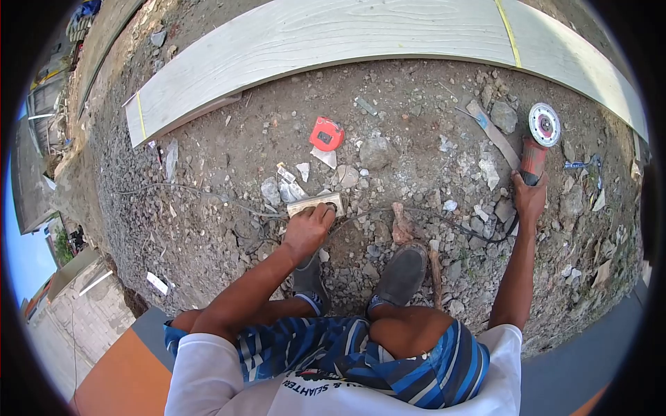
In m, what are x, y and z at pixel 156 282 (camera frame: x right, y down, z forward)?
(-1.205, 0.482, 1.032)

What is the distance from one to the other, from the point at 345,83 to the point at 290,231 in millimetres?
369

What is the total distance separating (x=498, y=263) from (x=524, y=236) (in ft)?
0.592

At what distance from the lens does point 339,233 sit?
0.574m

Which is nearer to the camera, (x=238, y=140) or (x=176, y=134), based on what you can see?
(x=238, y=140)

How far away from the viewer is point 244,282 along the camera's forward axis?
1.186 ft

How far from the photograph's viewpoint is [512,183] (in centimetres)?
40.2

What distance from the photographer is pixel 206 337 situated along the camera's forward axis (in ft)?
0.761

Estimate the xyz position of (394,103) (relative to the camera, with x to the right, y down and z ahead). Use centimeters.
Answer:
(14.4, -24.8, 42.7)

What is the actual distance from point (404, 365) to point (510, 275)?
346mm

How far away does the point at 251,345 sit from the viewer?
1.197 ft

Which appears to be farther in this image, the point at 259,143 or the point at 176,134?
the point at 176,134

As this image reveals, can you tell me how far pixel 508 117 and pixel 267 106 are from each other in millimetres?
619

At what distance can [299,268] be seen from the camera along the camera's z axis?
588 millimetres

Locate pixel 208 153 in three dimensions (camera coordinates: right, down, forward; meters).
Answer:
(-0.439, -0.209, 0.650)

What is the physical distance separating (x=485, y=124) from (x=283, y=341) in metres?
0.689

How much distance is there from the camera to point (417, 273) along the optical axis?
0.479m

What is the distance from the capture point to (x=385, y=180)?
0.503m

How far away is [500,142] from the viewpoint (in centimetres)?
37.4

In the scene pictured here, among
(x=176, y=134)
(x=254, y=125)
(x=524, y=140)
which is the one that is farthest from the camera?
(x=176, y=134)

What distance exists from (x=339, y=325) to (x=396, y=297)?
15.4cm

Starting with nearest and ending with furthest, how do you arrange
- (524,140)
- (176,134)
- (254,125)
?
(524,140) → (254,125) → (176,134)

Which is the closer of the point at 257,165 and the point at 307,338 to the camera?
the point at 307,338
